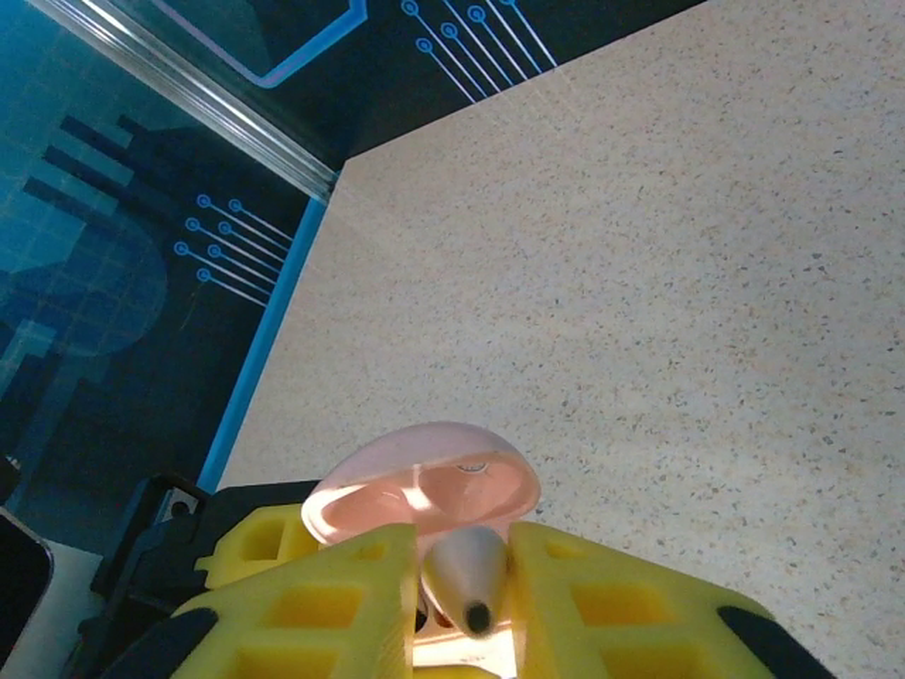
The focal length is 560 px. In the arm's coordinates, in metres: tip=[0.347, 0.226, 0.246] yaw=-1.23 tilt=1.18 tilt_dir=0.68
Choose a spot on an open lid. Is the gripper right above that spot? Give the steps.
Open lid: pixel (424, 488)
Spot straight below the gripper: (462, 550)
Error right in the image ≈ -0.009 m
Error up in the image ≈ 0.013 m
Image right, in the arm's axes = (cos(yaw), sin(yaw)) = (cos(-1.23), sin(-1.23)) = (0.334, -0.942)
Image up, in the arm's axes = (-sin(yaw), cos(yaw)) = (0.942, 0.334)
Move = error right × image right + error up × image up = -0.009 × (0.334, -0.942) + 0.013 × (0.942, 0.334) = (0.009, 0.013) m
New position = tip + move = (0.347, 0.226) + (0.009, 0.013) = (0.356, 0.239) m
Distance to move = √(0.009² + 0.013²) = 0.016 m
Lined up (within 0.02 m)? 0.016 < 0.02, so yes
